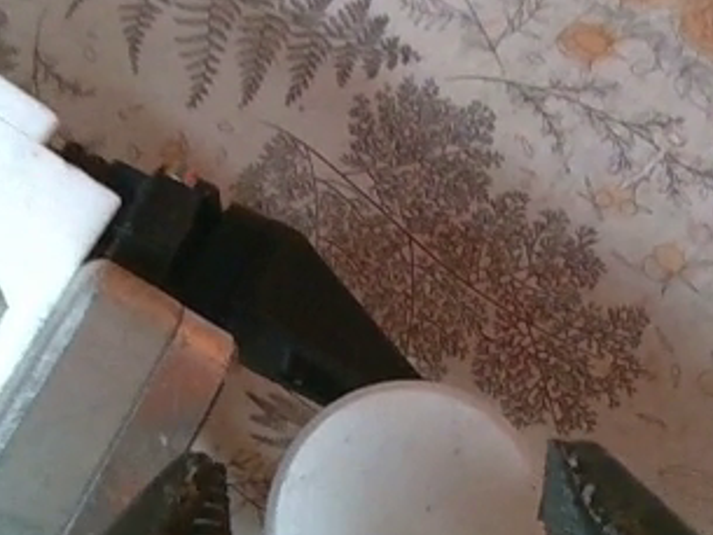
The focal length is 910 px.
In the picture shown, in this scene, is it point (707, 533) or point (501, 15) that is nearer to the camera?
point (707, 533)

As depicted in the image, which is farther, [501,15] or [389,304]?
[501,15]

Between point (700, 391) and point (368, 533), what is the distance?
0.659 ft

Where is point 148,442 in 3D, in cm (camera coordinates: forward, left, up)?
(12.2, 2.7, -2.3)

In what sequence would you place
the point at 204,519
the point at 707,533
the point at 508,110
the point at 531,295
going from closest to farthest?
the point at 204,519 < the point at 707,533 < the point at 531,295 < the point at 508,110

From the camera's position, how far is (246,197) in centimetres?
32.9

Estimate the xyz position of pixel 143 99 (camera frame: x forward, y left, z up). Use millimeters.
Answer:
(348, 82, 65)

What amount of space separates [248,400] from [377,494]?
0.18 m

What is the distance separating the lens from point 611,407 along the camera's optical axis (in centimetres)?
29.2

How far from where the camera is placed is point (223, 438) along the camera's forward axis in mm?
297

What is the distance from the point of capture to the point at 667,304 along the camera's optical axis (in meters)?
0.30

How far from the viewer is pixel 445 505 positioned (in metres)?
0.12

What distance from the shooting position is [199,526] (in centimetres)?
8.4

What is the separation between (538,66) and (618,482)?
281 millimetres

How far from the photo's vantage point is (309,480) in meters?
0.13

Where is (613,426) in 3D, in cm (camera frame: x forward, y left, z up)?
(29.0, -8.1, -5.0)

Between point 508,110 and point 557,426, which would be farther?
point 508,110

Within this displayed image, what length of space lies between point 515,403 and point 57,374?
0.657 ft

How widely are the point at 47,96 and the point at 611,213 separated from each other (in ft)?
0.71

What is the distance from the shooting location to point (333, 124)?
33.8 centimetres

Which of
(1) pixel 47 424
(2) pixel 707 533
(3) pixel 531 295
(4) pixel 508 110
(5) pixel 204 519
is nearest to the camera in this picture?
(5) pixel 204 519

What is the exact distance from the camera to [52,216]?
128 mm

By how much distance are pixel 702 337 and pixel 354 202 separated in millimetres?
126
